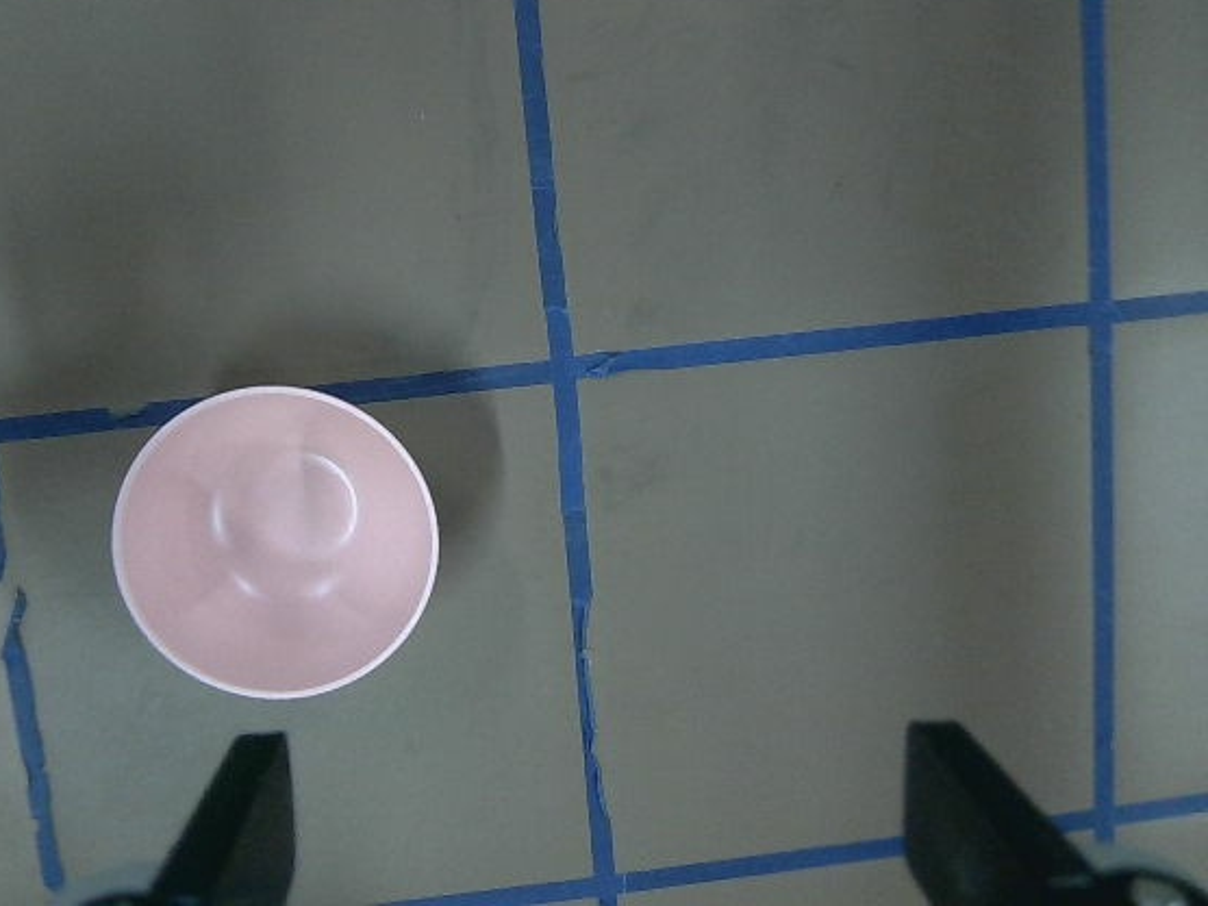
The width across the bowl at (274, 520) works out to 12.0 cm.
The range from the camera to the bowl at (274, 520) is 42.3 cm.
